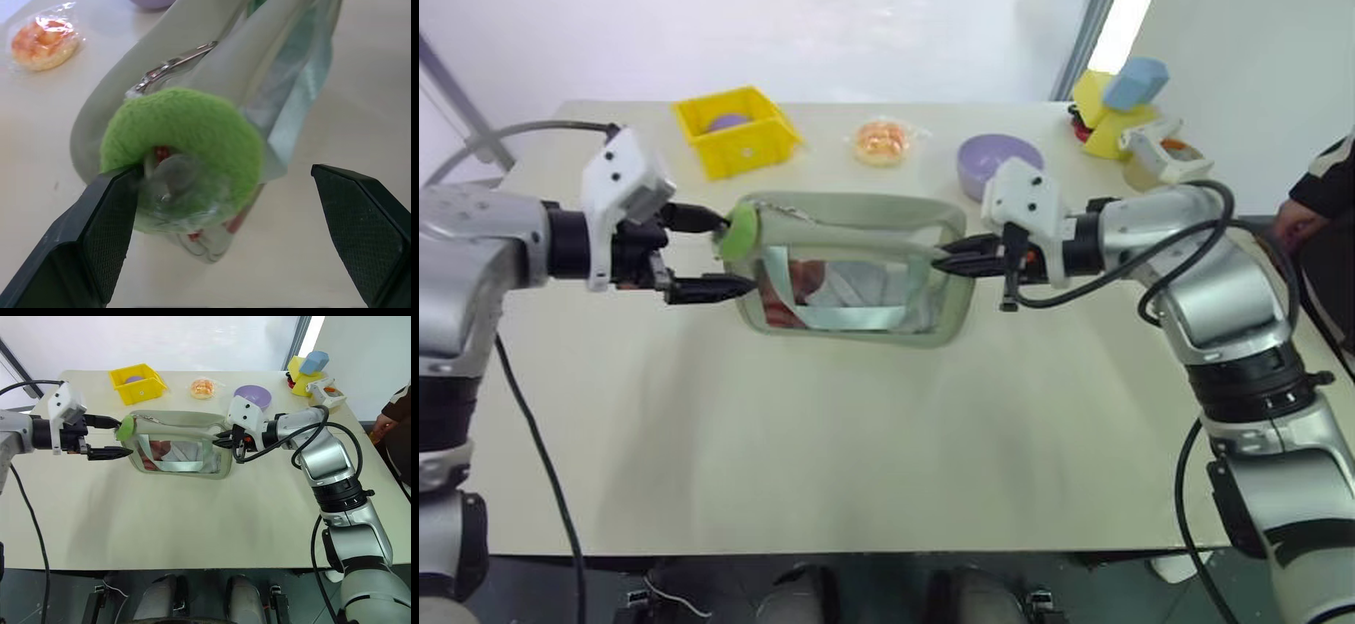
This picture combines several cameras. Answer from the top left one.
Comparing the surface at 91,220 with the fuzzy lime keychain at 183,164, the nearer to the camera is the surface at 91,220.
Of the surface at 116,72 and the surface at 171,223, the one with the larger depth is the surface at 116,72.
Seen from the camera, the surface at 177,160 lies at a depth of 93mm.
